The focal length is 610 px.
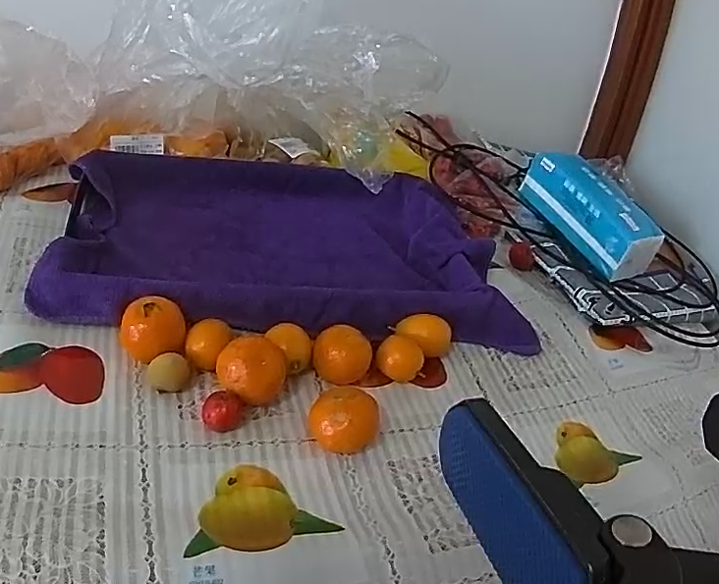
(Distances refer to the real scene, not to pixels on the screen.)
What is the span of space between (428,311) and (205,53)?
25.3 cm

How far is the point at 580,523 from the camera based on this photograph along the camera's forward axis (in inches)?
3.27

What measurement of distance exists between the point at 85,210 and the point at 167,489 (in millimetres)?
282

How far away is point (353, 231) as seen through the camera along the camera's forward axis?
1.878 feet

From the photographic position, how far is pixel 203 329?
38.5 centimetres

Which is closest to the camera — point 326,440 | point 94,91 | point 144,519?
point 144,519

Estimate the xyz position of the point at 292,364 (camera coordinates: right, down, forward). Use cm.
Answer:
(-4.3, 4.8, 39.7)

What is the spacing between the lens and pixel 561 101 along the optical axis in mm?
819

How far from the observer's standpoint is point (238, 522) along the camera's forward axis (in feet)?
1.010

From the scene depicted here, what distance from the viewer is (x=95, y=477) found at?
0.303 metres

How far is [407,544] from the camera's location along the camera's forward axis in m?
0.321

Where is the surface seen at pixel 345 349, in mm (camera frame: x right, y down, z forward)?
(-9, 38, 402)

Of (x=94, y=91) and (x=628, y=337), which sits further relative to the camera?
(x=628, y=337)

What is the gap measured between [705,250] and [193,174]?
0.648 meters

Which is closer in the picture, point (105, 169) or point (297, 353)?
point (297, 353)

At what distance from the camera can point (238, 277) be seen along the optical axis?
477mm

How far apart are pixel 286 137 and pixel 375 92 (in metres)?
0.199

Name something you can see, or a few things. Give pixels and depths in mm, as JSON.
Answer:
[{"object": "tablecloth", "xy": [43, 541], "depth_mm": 260}, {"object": "purple-towelled tray", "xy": [259, 237], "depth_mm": 531}, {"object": "red fruit", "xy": [223, 410], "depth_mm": 348}]
